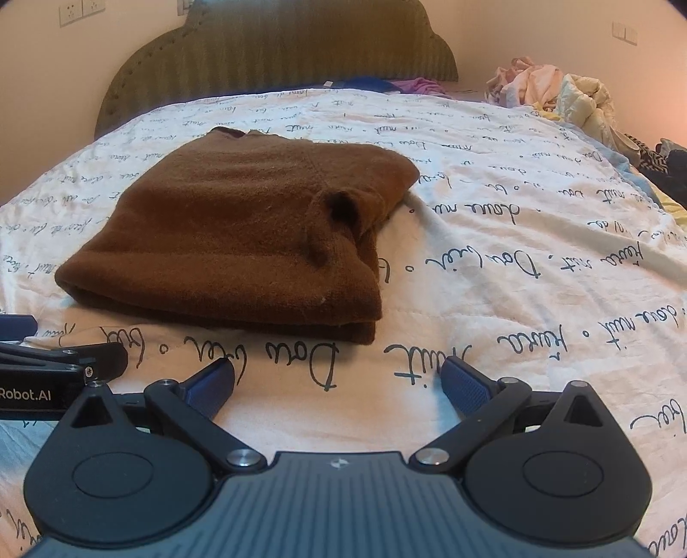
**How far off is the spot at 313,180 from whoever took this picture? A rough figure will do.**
19 cm

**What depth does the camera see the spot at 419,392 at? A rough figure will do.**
13 cm

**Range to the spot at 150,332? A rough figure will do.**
15 cm

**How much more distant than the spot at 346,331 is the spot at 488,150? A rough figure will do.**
23 cm

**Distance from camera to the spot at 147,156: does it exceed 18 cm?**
yes

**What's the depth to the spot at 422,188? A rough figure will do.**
26 cm

